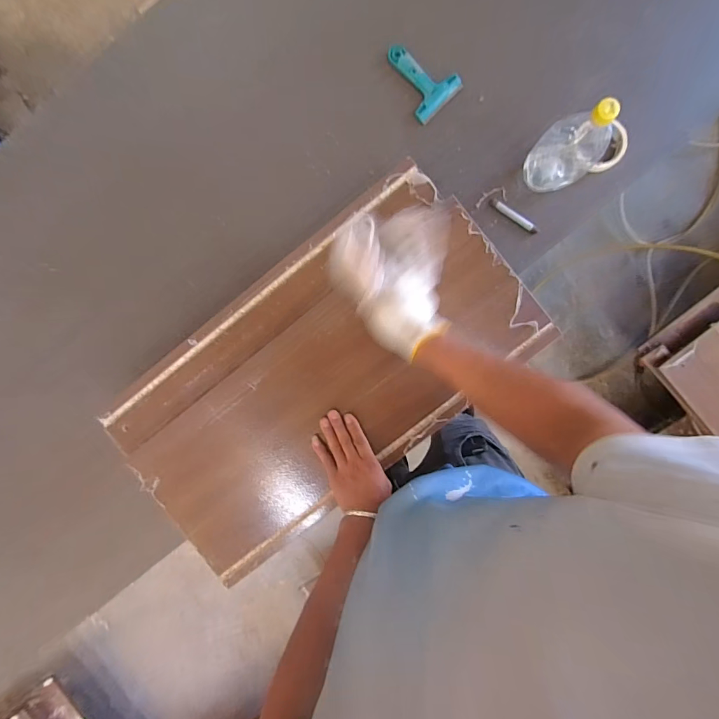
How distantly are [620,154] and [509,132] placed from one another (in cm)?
19.6

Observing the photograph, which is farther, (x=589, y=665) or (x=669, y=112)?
(x=669, y=112)

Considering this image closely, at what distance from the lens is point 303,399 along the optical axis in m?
0.613

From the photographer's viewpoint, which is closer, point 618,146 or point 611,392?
point 618,146

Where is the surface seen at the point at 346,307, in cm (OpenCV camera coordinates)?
(-2.1, -8.2, 58.7)

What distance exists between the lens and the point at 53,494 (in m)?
0.744

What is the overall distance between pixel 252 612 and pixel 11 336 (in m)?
1.234

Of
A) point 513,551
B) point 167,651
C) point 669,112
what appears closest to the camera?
point 513,551

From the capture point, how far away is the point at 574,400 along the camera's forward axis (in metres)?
0.378

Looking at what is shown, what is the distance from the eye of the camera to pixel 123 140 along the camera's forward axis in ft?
2.271

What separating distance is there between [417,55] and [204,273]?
1.883 ft

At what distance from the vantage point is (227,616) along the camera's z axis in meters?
1.400

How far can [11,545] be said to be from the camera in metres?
0.749

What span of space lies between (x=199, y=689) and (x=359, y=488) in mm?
1502

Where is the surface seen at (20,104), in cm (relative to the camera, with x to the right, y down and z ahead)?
(-118.0, -88.8, 128.9)

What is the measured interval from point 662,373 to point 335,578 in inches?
37.57

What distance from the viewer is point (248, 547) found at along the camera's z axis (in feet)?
2.019

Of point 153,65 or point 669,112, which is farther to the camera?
point 669,112

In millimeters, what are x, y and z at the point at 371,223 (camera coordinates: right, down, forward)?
(16, -188, 510)

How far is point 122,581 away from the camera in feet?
2.424

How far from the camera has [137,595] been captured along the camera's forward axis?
1.360 meters

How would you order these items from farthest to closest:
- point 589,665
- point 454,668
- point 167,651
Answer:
point 167,651 → point 454,668 → point 589,665

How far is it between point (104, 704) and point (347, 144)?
204.8 cm
